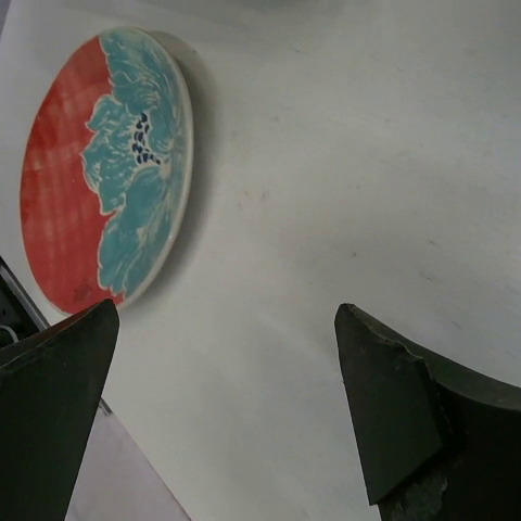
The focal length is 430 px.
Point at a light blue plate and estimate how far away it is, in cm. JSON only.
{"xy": [138, 154], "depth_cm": 30.8}
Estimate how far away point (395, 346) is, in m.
0.101
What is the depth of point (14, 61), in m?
0.472
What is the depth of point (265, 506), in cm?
23.8
